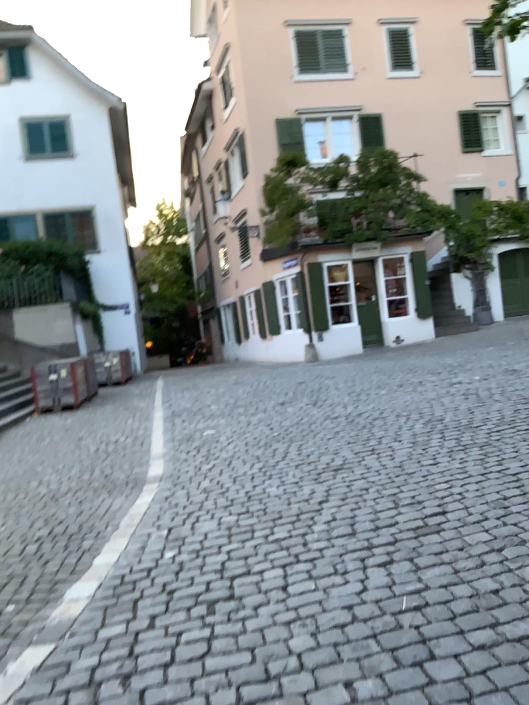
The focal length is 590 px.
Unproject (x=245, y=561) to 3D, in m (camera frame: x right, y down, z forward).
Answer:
(-0.10, 1.22, 3.32)

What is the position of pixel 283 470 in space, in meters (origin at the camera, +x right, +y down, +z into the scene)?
(0.17, 1.05, 4.95)

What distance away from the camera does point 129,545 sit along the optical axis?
384 centimetres

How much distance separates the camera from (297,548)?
341cm

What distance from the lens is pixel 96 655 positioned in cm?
255

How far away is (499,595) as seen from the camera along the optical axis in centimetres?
263

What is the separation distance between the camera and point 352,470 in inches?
184

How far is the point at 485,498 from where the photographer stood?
147 inches

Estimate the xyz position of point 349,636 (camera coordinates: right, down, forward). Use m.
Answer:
(0.36, 1.20, 2.44)

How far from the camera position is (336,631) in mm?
2494

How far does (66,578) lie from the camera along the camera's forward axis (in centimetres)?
346

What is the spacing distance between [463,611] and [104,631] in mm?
1623

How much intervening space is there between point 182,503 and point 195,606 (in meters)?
1.63

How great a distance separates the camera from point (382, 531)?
11.4 feet
